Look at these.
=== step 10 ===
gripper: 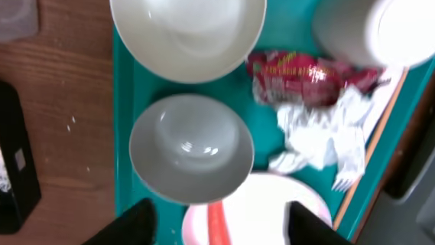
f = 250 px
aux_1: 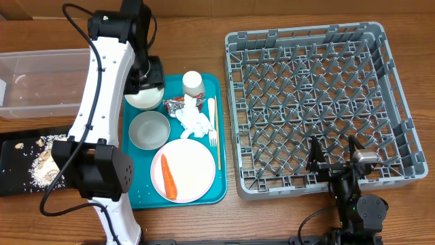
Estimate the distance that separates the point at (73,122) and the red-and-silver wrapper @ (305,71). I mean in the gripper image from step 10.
About 25.5 centimeters.

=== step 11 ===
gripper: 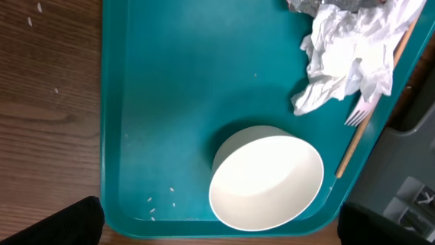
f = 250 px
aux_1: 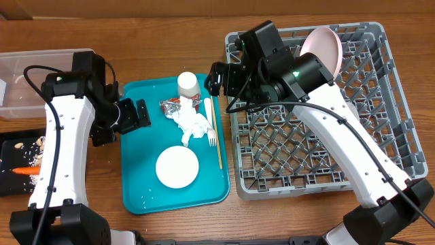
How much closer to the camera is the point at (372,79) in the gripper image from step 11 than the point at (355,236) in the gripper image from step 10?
10.0 centimeters.

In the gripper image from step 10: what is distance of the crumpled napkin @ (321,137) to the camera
About 23.5 centimeters.

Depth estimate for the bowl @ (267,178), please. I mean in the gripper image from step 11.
About 30.0 centimeters.

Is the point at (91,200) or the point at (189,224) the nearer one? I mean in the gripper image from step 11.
The point at (91,200).

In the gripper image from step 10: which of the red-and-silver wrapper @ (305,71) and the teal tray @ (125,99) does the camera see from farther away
The teal tray.

